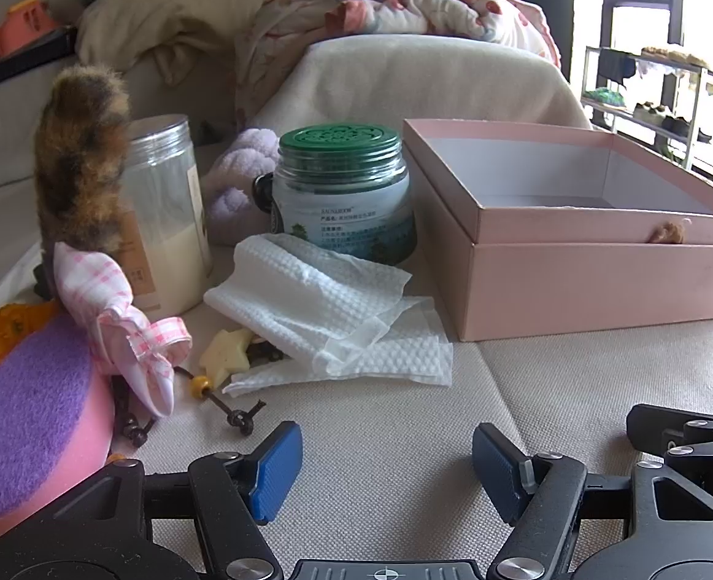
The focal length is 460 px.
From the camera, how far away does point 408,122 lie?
0.335m

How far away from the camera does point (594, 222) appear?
7.29 inches

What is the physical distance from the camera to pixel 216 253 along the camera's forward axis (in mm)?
301

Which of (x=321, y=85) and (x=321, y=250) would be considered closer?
(x=321, y=250)

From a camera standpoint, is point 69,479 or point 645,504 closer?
point 645,504

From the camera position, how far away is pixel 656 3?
1.861 meters

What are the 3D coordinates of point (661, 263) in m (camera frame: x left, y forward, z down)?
(-0.153, 0.196, -0.016)

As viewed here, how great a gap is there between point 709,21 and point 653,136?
2.623 feet

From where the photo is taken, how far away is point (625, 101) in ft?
6.826

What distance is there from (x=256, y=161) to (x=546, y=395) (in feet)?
0.695

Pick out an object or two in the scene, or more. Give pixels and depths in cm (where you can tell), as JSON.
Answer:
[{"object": "open pink box", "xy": [597, 281], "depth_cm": 19.9}, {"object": "purple-and-pink sponge", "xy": [21, 429], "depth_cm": 12.8}, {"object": "cord", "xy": [220, 402]}, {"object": "pink checked fabric bow", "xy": [124, 325], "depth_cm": 16.0}, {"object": "lilac plush", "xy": [242, 177], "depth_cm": 27.3}, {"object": "green-lidded jar", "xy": [343, 190], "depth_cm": 22.1}]

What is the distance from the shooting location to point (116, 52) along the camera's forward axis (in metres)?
0.773

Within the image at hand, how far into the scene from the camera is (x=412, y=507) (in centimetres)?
13.9

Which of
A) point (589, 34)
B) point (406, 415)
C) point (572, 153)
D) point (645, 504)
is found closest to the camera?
point (645, 504)

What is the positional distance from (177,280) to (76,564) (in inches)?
7.69

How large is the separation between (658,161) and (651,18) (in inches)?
108.77

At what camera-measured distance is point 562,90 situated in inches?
15.22

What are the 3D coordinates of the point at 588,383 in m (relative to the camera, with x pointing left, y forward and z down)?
(-0.103, 0.184, 0.041)
